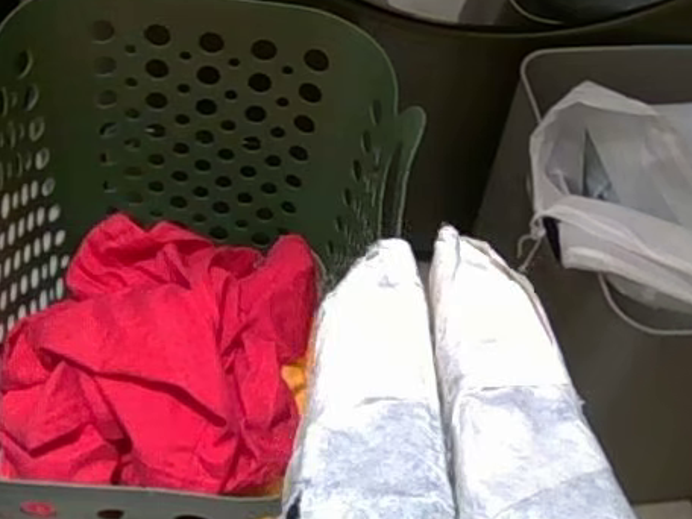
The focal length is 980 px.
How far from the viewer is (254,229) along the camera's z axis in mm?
872

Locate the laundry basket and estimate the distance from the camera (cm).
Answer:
(158,85), 76.6 cm

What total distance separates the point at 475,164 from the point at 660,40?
187 millimetres

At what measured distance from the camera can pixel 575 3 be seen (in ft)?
2.412

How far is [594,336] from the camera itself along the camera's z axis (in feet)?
2.078

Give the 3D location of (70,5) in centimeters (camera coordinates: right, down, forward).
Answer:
(-19.6, -18.0, 70.4)

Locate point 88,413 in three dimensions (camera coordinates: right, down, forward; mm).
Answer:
(-177, 106, 670)

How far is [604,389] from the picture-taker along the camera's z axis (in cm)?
66.2

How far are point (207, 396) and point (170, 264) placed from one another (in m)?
0.127

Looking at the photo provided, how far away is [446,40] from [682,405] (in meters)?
0.323

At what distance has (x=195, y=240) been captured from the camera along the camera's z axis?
0.736 m

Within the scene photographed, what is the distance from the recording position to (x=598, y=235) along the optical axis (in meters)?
0.614

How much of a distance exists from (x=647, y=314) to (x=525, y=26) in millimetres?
253

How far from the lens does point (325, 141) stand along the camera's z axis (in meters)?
0.785

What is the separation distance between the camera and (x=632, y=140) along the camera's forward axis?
25.24 inches
